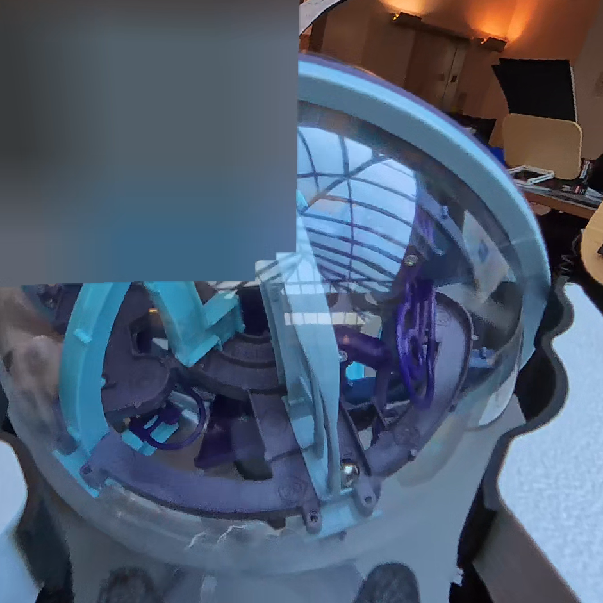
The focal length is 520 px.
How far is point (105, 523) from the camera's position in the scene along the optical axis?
0.468 ft

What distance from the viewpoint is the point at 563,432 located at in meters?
0.083

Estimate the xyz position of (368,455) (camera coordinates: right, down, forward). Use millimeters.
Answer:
(17, 41, 141)

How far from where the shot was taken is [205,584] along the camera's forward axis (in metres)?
0.253

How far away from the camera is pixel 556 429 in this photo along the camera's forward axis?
0.272 ft

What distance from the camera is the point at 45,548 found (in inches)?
2.81

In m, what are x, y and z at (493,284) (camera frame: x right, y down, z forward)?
(0.047, -0.005, 0.134)

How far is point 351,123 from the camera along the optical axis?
4.64 inches

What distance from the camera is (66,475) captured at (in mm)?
135

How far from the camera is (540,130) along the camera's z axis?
2.123 m

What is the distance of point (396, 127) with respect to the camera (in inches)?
4.63
